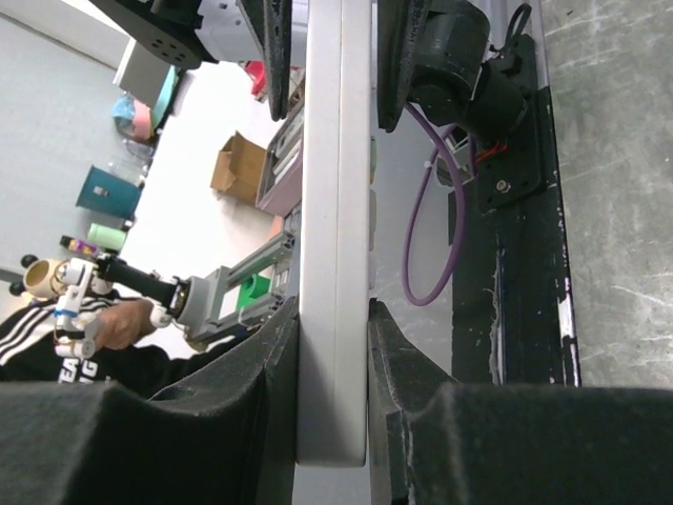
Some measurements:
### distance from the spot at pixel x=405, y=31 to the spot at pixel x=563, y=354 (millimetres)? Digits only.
279

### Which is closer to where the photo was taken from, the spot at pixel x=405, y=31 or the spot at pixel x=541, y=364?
spot at pixel x=405, y=31

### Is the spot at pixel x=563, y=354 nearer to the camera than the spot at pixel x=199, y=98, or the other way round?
spot at pixel x=563, y=354

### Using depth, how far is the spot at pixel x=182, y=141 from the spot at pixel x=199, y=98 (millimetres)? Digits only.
359

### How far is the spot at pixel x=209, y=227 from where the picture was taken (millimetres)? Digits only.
2864

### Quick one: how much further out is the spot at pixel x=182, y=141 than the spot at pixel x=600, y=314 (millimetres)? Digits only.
2655

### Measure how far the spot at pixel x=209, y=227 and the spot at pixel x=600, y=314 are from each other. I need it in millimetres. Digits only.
2734

